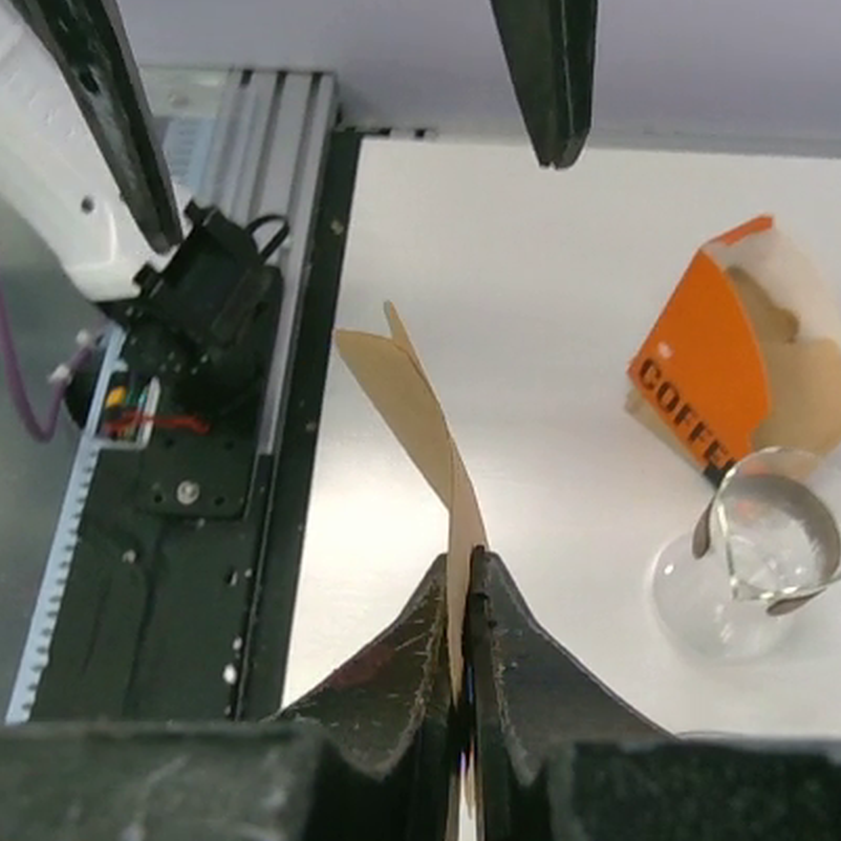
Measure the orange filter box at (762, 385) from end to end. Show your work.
Physical span ≈ 13.2 cm
Edges: (678, 286), (821, 454)
Span in the image = √((821 - 678)² + (454 - 286)²) = 221 px
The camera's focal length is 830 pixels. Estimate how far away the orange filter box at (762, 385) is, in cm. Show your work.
Depth = focal length × physical span / span in the image = 830 × 13.2 / 221 = 49.6 cm
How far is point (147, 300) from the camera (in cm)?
42.7
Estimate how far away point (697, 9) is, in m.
0.63
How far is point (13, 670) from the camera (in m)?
0.48
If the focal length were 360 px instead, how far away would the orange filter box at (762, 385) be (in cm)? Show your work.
Depth = focal length × physical span / span in the image = 360 × 13.2 / 221 = 21.5 cm
